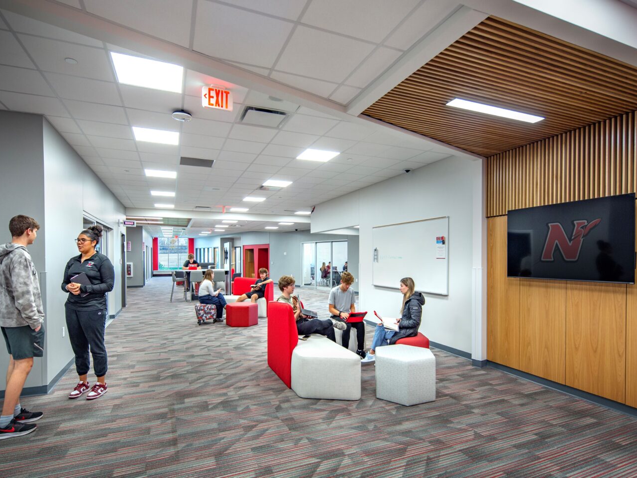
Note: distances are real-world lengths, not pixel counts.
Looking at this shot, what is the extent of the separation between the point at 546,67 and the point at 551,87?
1.22ft

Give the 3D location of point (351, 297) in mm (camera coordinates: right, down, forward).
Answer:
(504, 902, 5390)

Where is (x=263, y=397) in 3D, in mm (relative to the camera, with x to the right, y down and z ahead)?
(-592, 1710, 3772)

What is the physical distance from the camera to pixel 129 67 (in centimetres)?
309

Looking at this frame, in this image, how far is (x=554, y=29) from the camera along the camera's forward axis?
2.20 metres

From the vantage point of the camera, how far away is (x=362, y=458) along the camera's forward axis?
264 cm

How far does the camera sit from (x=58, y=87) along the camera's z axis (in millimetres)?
3385

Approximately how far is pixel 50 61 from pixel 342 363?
12.5 feet

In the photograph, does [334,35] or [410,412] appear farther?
[410,412]

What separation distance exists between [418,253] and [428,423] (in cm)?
359

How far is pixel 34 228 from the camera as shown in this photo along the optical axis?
3.20 metres

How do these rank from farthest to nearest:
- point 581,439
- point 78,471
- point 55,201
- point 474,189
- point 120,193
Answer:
point 120,193 > point 474,189 > point 55,201 > point 581,439 > point 78,471

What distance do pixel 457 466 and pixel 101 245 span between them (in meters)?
7.73

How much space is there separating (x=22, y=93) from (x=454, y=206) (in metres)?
5.62

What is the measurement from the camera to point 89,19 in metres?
2.32

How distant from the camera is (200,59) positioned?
2783 mm

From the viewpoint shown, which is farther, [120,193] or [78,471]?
[120,193]

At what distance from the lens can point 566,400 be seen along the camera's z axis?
3.81m

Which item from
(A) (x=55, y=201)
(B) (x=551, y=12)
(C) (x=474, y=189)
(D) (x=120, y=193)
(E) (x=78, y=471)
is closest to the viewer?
(B) (x=551, y=12)

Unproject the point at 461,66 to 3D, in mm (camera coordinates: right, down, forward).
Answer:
(1134, -1362, 2768)

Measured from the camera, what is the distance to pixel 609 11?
2276 mm

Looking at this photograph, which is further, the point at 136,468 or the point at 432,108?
the point at 432,108

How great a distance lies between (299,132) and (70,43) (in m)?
2.56
